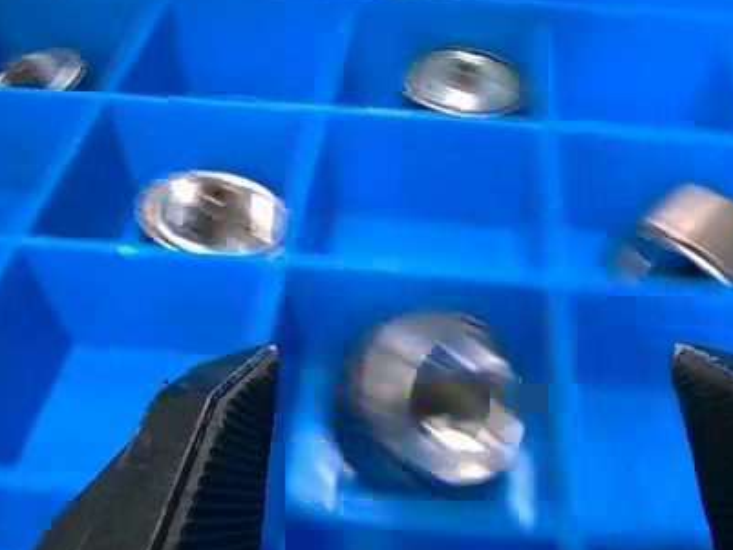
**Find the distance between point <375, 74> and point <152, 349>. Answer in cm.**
8.8 centimeters

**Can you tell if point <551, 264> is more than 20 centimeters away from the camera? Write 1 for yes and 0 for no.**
0

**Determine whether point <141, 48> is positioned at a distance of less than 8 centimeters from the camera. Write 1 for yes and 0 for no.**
0

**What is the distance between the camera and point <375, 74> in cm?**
18.5 centimeters

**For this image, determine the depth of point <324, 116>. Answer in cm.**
15.7 centimeters

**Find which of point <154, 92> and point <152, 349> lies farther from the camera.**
point <154, 92>

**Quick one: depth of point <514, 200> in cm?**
16.3 centimeters

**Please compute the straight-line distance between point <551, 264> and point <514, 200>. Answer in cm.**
3.1 centimeters

